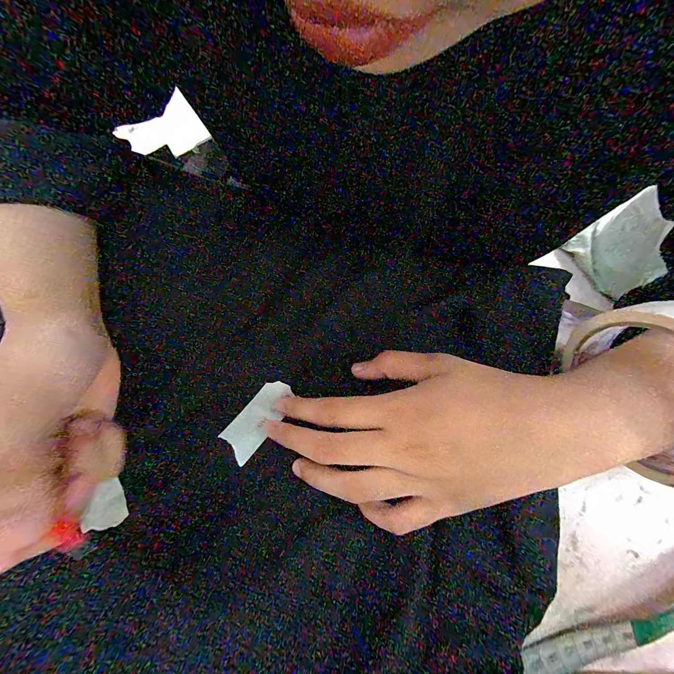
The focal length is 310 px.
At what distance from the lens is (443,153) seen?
28.0 cm

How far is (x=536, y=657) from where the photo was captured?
0.165 metres

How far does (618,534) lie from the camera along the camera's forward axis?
0.607 ft

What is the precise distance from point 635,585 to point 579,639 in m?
0.045

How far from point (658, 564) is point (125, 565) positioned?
13.14 inches

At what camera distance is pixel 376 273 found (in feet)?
1.021

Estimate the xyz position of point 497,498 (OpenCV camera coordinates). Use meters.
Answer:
(0.085, 0.085, 0.162)

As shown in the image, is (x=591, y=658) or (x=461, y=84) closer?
(x=591, y=658)

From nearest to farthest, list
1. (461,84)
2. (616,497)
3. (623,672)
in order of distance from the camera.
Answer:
1. (623,672)
2. (616,497)
3. (461,84)

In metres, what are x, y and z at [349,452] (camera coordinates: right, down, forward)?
(0.007, 0.064, 0.169)

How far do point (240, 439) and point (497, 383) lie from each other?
0.161 meters

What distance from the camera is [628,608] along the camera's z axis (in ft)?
0.559

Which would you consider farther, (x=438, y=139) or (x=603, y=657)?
(x=438, y=139)

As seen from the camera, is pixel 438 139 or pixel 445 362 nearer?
pixel 445 362

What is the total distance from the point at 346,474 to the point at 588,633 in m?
0.158

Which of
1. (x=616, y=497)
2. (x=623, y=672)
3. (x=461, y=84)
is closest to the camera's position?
(x=623, y=672)

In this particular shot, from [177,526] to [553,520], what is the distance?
25.3 centimetres

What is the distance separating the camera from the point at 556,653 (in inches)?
6.53

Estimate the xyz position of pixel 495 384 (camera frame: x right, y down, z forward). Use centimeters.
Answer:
(8.9, 2.7, 17.3)

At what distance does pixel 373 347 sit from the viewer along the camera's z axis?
0.959 ft

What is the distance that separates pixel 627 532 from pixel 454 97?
0.348 meters

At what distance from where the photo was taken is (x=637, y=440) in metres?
0.145

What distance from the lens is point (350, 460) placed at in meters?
0.169
